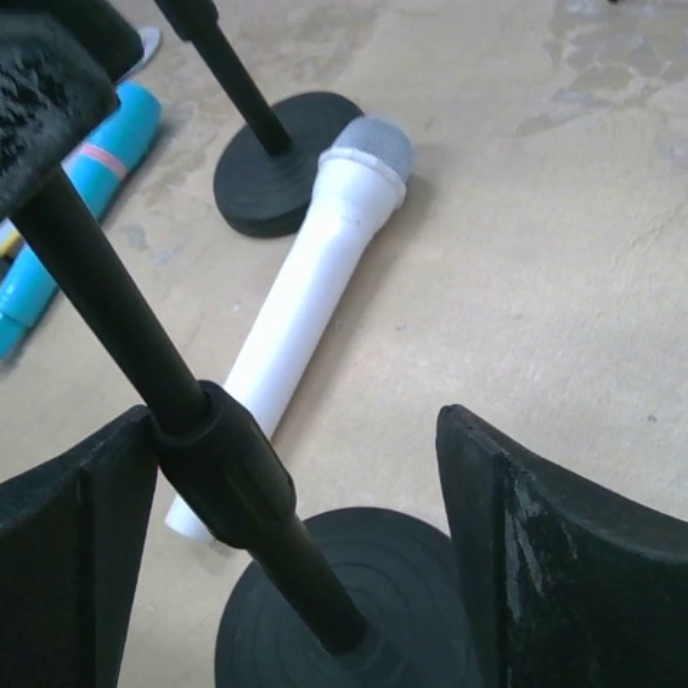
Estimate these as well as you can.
If something were placed exactly halfway between the teal microphone at column 113, row 149 and the white microphone at column 359, row 189, would it appear to the left of the teal microphone at column 113, row 149?
=> No
To make space for a caption beside the white microphone at column 359, row 189, away from the teal microphone at column 113, row 149, should the image be padded on the left or right edge?
=> Right
Starting at the camera, which would the arm touch after the shorter straight move, the white microphone at column 359, row 189 or the teal microphone at column 113, row 149?
=> The white microphone
